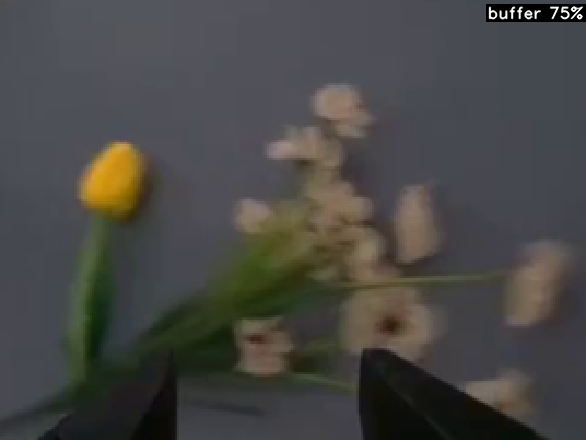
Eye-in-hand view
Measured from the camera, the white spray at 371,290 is 27.4 centimeters away.
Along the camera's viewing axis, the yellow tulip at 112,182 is 39.1 centimeters out.
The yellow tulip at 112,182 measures 3.5 centimeters across.
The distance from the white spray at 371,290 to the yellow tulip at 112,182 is 18.0 centimeters.
